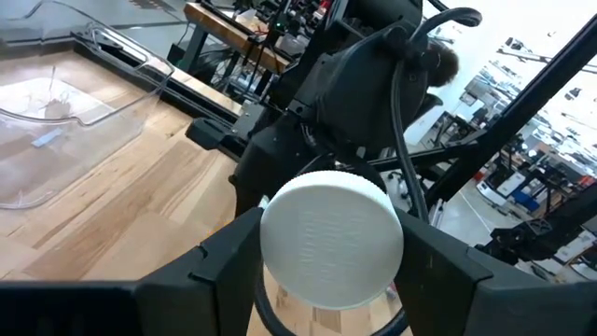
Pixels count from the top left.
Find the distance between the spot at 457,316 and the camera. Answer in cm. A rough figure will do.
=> 7 cm.
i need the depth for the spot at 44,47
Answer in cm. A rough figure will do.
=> 46 cm.
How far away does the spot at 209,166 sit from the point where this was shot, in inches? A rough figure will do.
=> 19 in.
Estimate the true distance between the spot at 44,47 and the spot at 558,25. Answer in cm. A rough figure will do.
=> 505 cm.
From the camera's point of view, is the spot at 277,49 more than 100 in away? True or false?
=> False.
